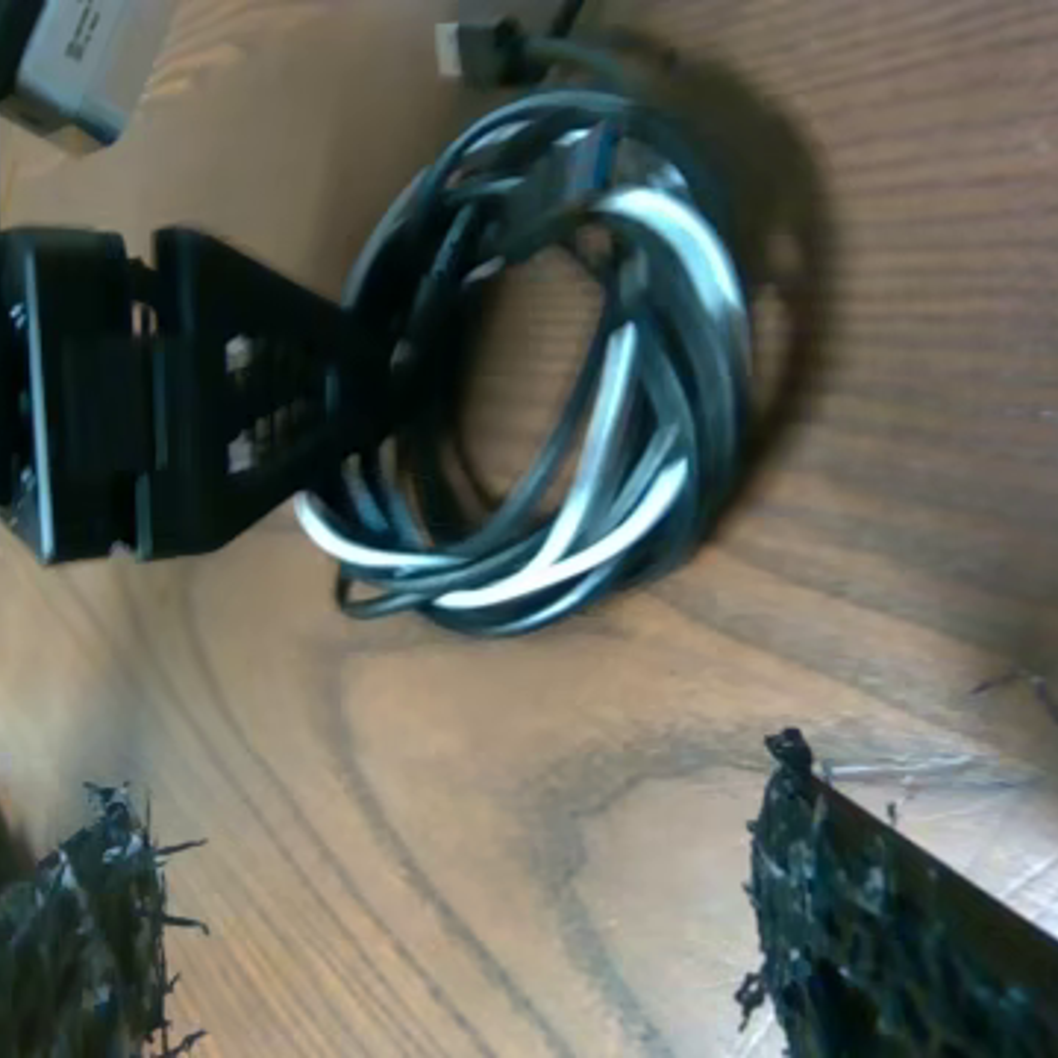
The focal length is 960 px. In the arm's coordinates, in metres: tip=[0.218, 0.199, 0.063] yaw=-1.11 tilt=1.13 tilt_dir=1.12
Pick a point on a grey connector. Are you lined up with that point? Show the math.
Grey connector: at (92, 48)
Spot straight below the gripper: (843, 882)
Error right in the image: about -0.075 m
Error up in the image: about 0.155 m
Image right, in the arm's axes = (cos(yaw), sin(yaw)) = (cos(-1.11), sin(-1.11)) = (0.445, -0.896)
Image up, in the arm's axes = (-sin(yaw), cos(yaw)) = (0.896, 0.445)
Move = error right * image right + error up * image up = -0.075 * (0.445, -0.896) + 0.155 * (0.896, 0.445) = (0.106, 0.136) m
Target = tip + move = (0.218, 0.199) + (0.106, 0.136) = (0.324, 0.335) m
Length of the move = sqrt(0.106^2 + 0.136^2) = 0.172 m
Lined up (within 0.02 m)? 0.172 >= 0.02, so no
